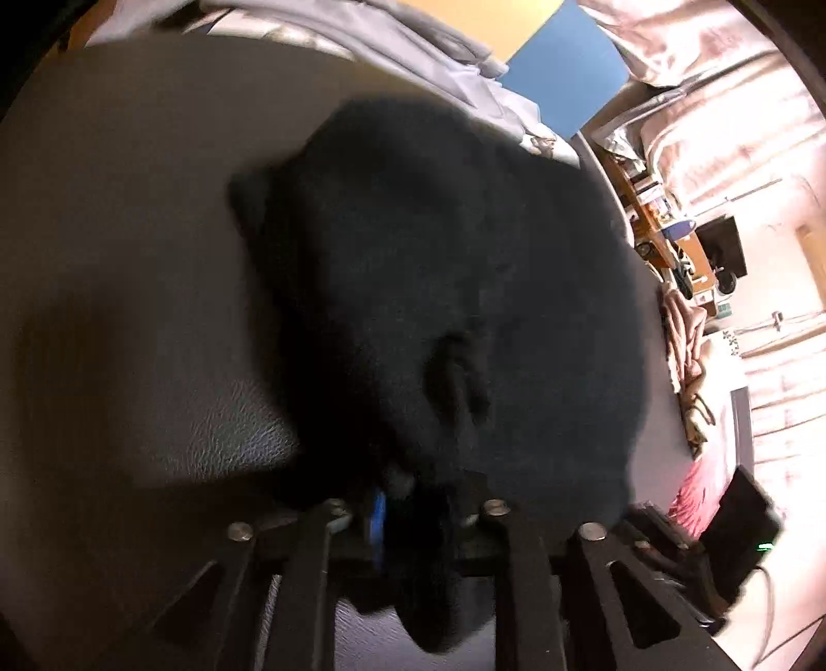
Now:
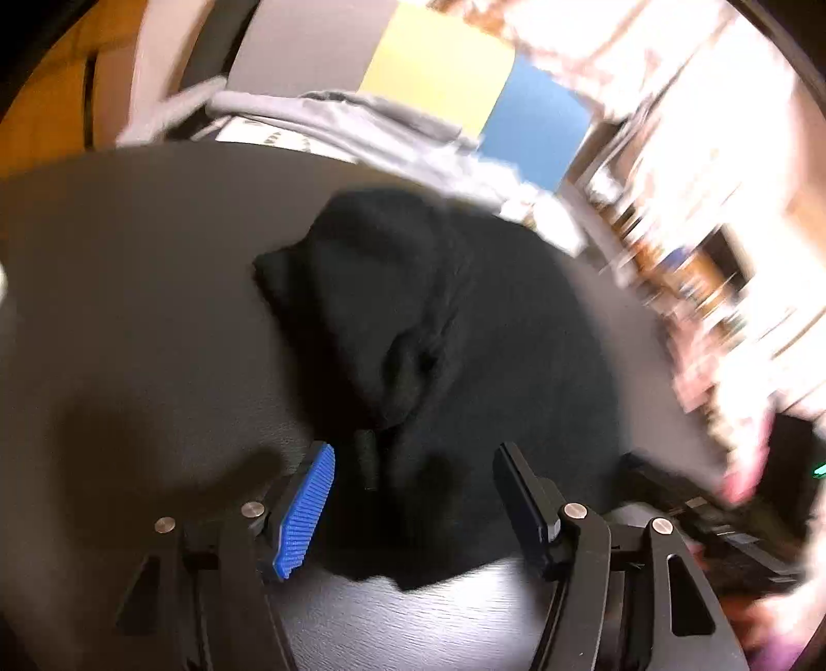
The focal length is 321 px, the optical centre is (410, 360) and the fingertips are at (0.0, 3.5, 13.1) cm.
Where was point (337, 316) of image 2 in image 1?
[349, 286]
